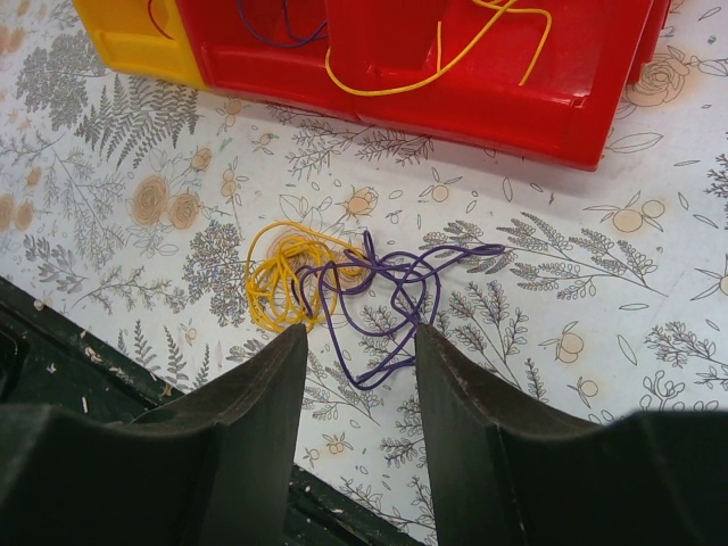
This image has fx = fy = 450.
<question>Tell me how far the end effector's fingertips are from the yellow bin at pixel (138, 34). Report lengths in cm. Round it. Write numbers in words.</question>
<answer>thirty centimetres</answer>
